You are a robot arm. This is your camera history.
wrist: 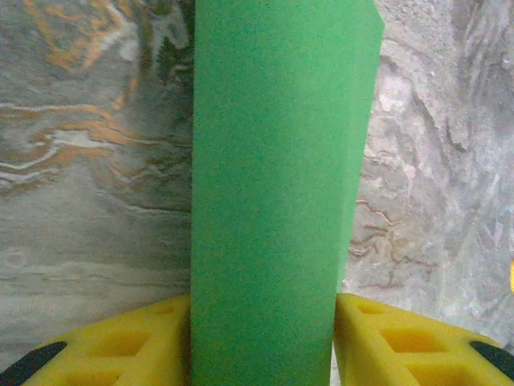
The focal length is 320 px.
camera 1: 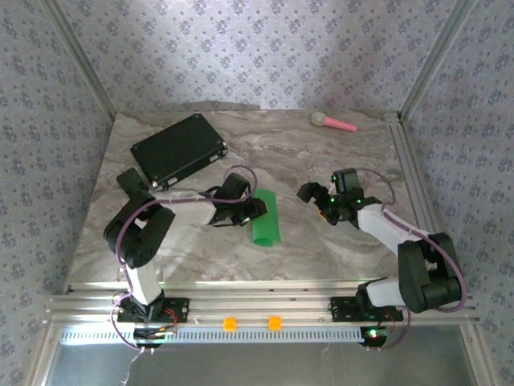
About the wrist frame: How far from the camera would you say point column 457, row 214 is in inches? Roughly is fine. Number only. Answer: 8
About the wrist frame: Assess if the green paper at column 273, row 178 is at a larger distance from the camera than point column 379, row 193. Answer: No
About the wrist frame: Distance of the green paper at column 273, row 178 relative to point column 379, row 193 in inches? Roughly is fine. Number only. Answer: 4
